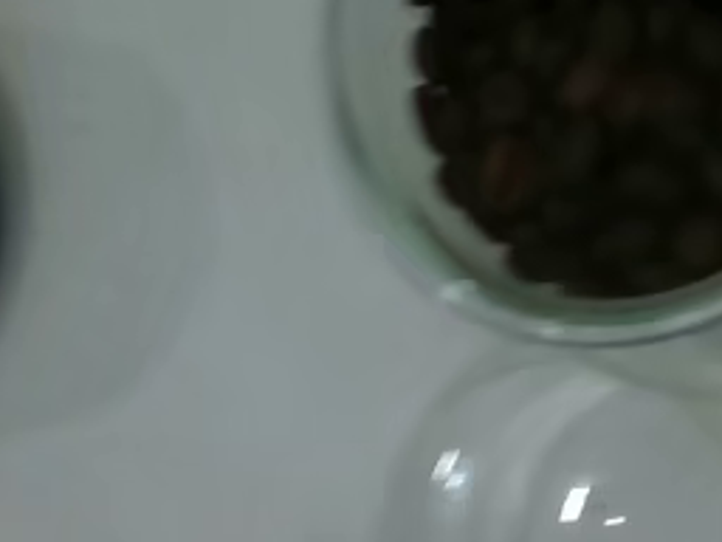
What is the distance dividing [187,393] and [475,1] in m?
0.134

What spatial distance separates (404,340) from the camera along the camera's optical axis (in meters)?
0.315

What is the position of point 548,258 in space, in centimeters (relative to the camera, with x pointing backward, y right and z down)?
(-21.9, 2.4, -0.2)

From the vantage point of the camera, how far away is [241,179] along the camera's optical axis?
340mm

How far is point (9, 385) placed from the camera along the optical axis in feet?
1.209

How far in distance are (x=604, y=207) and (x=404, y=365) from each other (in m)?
0.103

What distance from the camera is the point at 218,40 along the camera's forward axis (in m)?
0.347

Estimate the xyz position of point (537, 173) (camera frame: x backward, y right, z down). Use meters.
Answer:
(-0.221, 0.023, -0.013)

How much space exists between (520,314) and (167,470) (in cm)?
14.4

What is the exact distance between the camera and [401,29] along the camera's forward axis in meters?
0.238

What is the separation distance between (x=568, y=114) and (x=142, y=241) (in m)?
0.150

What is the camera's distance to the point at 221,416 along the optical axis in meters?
0.336

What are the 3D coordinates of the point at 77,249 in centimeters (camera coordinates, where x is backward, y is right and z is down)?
(-36.2, -6.0, -0.5)

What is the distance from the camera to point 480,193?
226 mm

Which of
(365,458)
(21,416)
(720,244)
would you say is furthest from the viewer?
(21,416)

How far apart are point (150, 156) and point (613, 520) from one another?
0.413 ft

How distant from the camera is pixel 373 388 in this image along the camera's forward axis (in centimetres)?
31.8

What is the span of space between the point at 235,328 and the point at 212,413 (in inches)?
0.68

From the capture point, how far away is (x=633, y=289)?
21.2cm

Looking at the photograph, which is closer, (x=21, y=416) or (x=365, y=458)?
(x=365, y=458)

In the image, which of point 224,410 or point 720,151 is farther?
point 224,410

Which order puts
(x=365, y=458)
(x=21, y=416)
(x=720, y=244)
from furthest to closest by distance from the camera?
(x=21, y=416)
(x=365, y=458)
(x=720, y=244)
